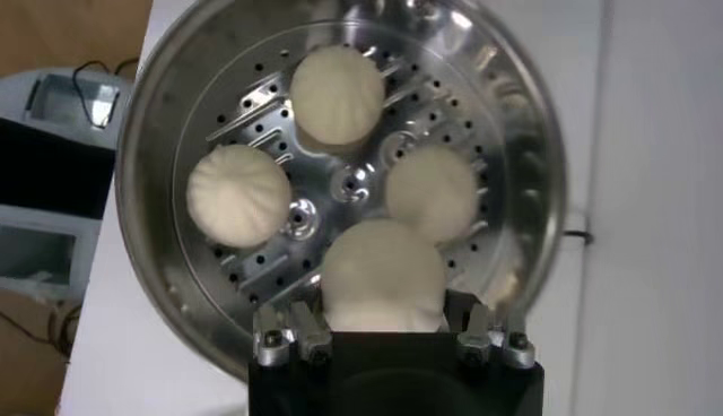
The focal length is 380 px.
[request] Does the held baozi @ (383, 277) appear deeper in the image than the spot at pixel (272, 157)? Write 1 for yes and 0 for no.
[reply] 0
[request] What's the camera's distance to the spot at pixel (237, 288)? Answer in a sentence.
[reply] I'd say 298 mm.
[request] Tell me the distance from the camera to the spot at pixel (112, 28). Answer in a sentence.
[reply] Its depth is about 1199 mm.
[request] Please determine how far apart the spot at pixel (624, 251) and the held baozi @ (383, 277) are. Tell me briefly.
[reply] Best guess: 366 mm.
[request] Distance from camera to the spot at pixel (624, 251): does it exceed 300 mm? Write 1 for yes and 0 for no.
[reply] 1
[request] The spot at pixel (681, 384) vs the spot at pixel (691, 28), which is nearer the lens? Answer in a sentence.
[reply] The spot at pixel (681, 384) is closer.
[request] Find the distance between the spot at pixel (223, 202) and the camera. Answer in a sentence.
[reply] It's roughly 262 mm from the lens.
[request] distance from the spot at pixel (272, 157) to the spot at pixel (691, 28)? Answer in a sentence.
[reply] It's about 461 mm.
